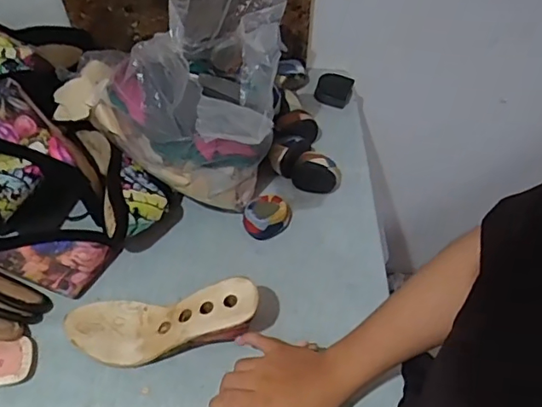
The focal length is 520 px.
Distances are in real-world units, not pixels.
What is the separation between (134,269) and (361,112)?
538mm

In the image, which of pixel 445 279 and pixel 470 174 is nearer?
pixel 445 279

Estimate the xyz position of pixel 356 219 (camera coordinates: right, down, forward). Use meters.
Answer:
(0.118, 0.023, 0.725)

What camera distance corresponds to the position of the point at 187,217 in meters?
0.74

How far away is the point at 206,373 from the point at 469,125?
703 mm

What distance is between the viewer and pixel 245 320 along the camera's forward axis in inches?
22.13

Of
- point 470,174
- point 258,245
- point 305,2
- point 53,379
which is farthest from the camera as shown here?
point 470,174

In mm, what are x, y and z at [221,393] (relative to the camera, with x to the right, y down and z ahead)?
(-49, 192, 522)

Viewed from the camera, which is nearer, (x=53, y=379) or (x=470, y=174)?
(x=53, y=379)

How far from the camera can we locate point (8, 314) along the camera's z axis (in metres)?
0.62

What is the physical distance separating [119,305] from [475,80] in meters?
0.69

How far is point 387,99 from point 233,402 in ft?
2.12

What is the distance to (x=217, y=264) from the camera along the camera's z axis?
27.66 inches

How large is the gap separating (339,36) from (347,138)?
6.41 inches

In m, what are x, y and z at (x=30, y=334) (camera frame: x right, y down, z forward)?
(-0.298, 0.161, 0.640)

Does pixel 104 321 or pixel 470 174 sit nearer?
pixel 104 321

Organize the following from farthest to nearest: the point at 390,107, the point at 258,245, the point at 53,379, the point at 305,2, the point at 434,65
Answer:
1. the point at 390,107
2. the point at 434,65
3. the point at 305,2
4. the point at 258,245
5. the point at 53,379

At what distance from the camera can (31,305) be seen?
63.8 cm

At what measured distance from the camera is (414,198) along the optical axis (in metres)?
1.18

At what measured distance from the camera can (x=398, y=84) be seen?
3.062 feet

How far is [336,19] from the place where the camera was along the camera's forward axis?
798 millimetres

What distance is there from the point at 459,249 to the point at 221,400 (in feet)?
0.89

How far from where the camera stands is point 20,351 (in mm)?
608
